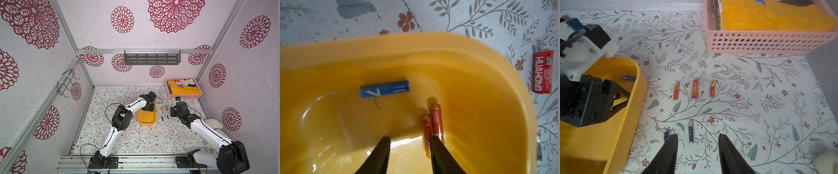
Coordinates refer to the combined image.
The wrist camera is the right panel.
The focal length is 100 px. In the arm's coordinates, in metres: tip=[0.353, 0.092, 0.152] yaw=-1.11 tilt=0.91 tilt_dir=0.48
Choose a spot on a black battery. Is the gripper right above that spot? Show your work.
Black battery: at (691, 132)
Spot straight below the gripper: (699, 137)
Error right in the image ≈ -0.018 m
Error up in the image ≈ 0.009 m
Image right, in the arm's axes = (cos(yaw), sin(yaw)) = (cos(-1.11), sin(-1.11)) = (0.445, -0.896)
Image up, in the arm's axes = (-sin(yaw), cos(yaw)) = (0.896, 0.445)
Move = error right × image right + error up × image up = -0.018 × (0.445, -0.896) + 0.009 × (0.896, 0.445) = (0.000, 0.020) m
Target = tip + move = (0.353, 0.092) + (0.000, 0.020) = (0.353, 0.112) m
Distance to move = √(0.000² + 0.020²) = 0.02000 m
Lined up (within 0.02 m)? 0.02000 ≥ 0.02, so no
